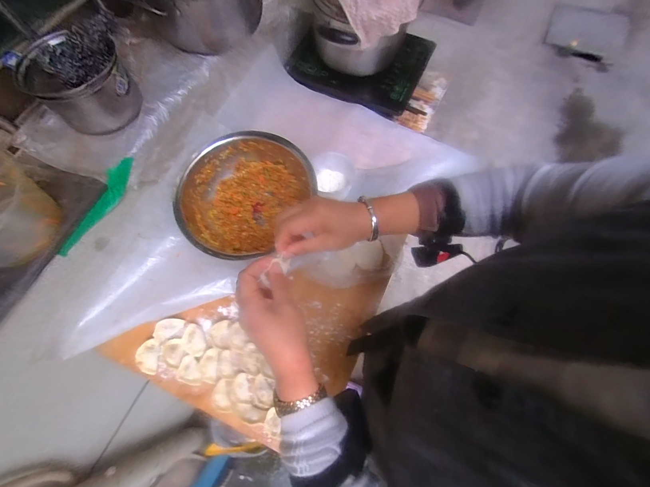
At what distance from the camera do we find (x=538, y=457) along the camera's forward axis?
0.520 feet

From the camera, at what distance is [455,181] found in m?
0.39

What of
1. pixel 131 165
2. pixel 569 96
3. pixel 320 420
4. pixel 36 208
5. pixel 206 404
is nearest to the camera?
pixel 320 420

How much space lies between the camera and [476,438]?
190mm

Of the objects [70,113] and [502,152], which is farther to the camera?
[502,152]

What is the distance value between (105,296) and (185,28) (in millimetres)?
513

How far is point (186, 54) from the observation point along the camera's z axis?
563 mm

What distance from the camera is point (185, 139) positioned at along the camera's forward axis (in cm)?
59.3

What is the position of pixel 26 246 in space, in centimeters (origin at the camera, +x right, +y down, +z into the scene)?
(-42.3, 0.5, 41.0)

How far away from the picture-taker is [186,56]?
1.842ft

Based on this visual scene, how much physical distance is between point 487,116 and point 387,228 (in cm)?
192.3

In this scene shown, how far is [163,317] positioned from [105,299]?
0.375 feet

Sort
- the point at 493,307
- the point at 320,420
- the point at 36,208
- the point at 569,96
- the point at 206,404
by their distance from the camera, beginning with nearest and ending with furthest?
1. the point at 493,307
2. the point at 320,420
3. the point at 36,208
4. the point at 206,404
5. the point at 569,96

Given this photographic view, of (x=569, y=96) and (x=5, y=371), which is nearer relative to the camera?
(x=5, y=371)

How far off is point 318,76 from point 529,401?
82.3 cm

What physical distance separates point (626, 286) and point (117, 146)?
64.7 centimetres

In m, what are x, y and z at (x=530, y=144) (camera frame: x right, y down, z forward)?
(1.250, -0.601, 1.762)

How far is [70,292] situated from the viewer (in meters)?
0.50

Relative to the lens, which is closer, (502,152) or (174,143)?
(174,143)

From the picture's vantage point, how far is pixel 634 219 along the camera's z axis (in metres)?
0.22

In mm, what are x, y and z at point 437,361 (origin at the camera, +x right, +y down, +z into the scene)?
(96, 100, 246)

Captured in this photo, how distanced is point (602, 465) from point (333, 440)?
21.2 cm

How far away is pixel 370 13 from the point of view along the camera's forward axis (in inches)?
24.05
